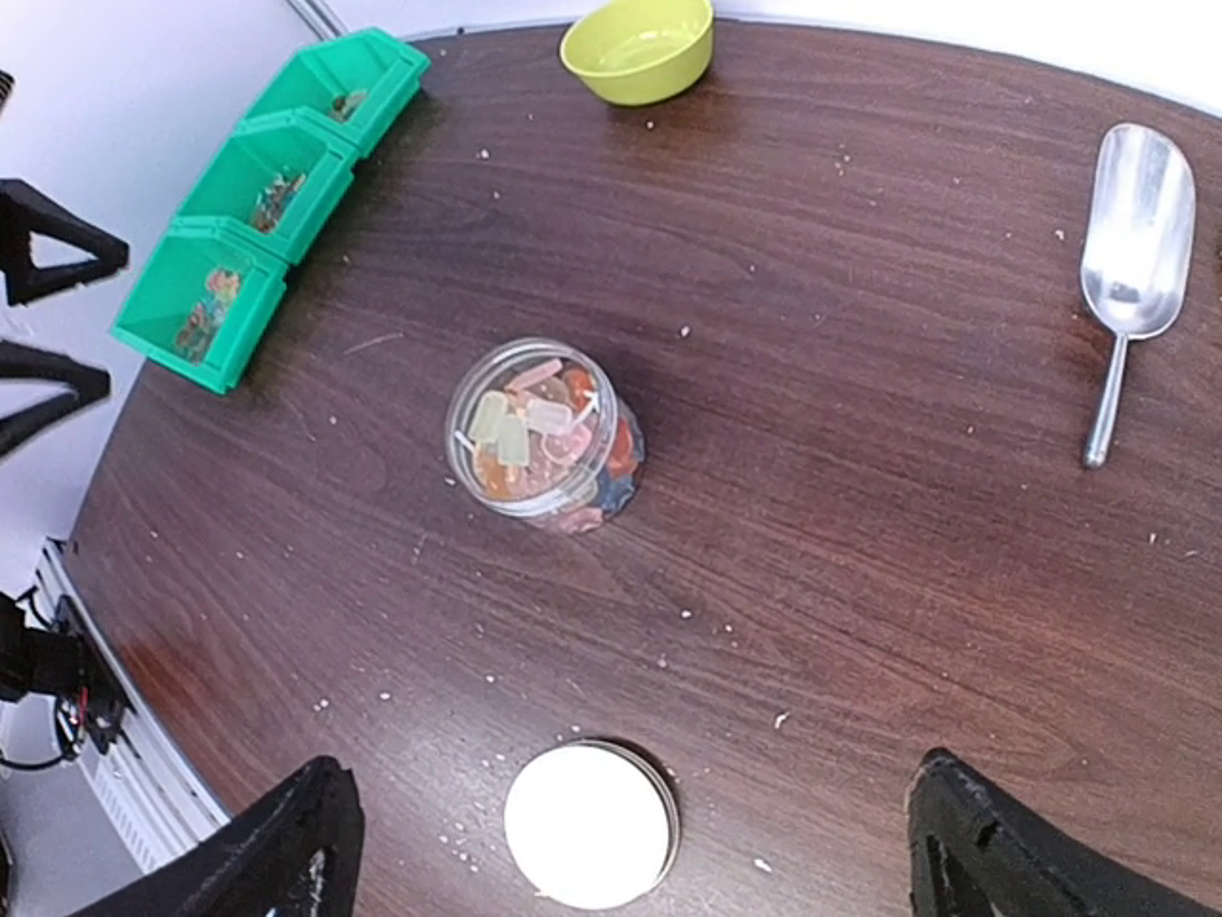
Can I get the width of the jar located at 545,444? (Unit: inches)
3.9
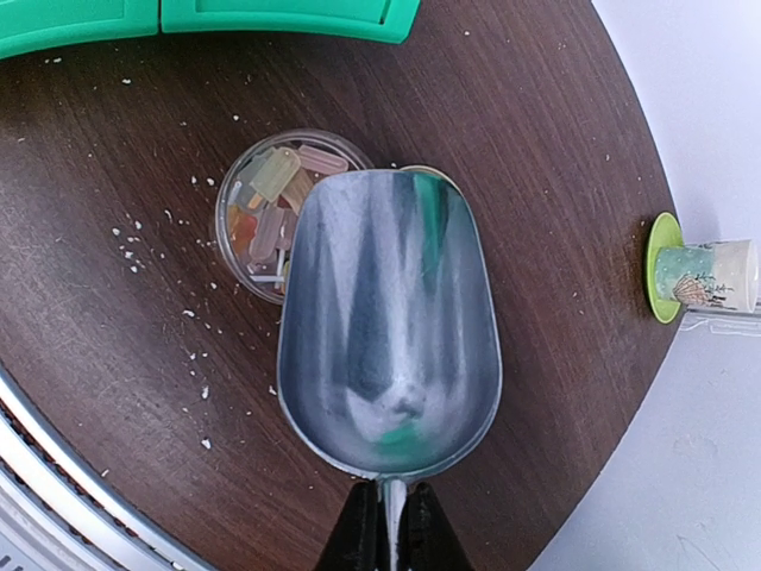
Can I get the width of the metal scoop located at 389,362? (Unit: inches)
2.3
